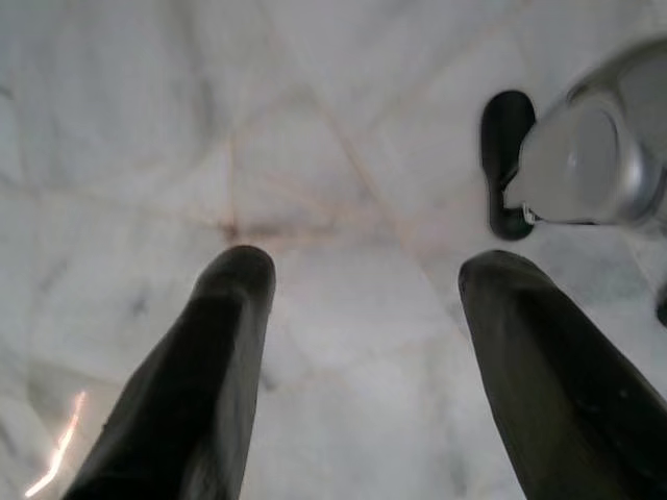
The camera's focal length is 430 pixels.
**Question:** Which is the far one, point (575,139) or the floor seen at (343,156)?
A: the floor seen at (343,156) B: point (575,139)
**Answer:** A

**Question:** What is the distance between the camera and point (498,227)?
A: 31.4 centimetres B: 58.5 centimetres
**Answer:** B

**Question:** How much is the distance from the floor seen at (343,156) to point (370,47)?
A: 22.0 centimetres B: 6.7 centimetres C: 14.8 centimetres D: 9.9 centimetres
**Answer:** C

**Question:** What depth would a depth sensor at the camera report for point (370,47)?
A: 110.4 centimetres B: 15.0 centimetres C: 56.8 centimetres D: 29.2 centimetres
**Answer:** C

